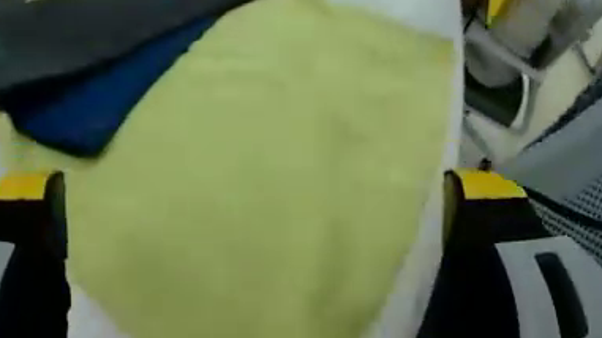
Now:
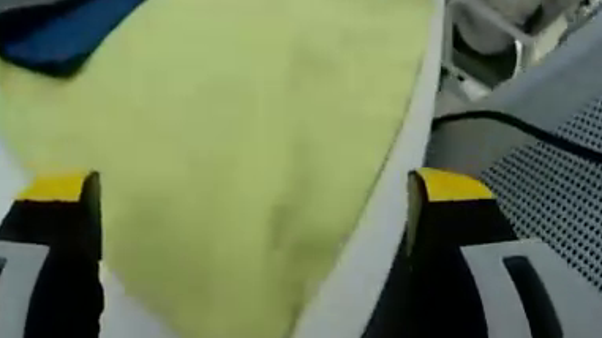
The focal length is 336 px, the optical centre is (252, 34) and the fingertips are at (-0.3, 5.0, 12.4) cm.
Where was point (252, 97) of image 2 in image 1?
[284, 178]
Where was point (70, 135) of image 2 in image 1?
[97, 222]
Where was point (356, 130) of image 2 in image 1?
[384, 205]
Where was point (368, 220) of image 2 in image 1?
[397, 295]
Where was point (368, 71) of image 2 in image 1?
[396, 143]
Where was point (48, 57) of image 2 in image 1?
[68, 134]
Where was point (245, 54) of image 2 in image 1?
[275, 131]
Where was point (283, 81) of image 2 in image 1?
[314, 159]
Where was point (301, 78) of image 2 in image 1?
[330, 153]
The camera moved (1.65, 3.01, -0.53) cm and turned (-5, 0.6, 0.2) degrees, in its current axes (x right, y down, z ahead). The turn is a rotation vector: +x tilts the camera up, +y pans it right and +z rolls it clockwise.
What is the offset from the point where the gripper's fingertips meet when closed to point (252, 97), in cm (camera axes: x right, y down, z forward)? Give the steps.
In image 1: (284, 178)
Lens distortion: too large to triangulate
Depth by eye ≈ 18.9 cm
Right of the camera = (x − centre x) × depth ÷ focal length = (252 − 252) × 18.9 ÷ 336 = 0.0 cm
Down from the camera = (y − centre y) × depth ÷ focal length = (97 − 34) × 18.9 ÷ 336 = 3.5 cm
Offset = (right, down, depth) − fingertips = (0.0, 3.5, 18.9) − (-0.3, 5.0, 12.4) = (0.3, -1.5, 6.5) cm
Between the fingers? no
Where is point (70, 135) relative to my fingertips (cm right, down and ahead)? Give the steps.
In image 1: (97, 222)
Lens distortion: too large to triangulate
Depth by eye ≈ 14.7 cm
Right of the camera ≈ -9.2 cm
Down from the camera ≈ 5.1 cm
Offset = (right, down, depth) − fingertips = (-9.2, 5.1, 14.7) − (-0.3, 5.0, 12.4) = (-8.9, 0.1, 2.3) cm
Between the fingers? no
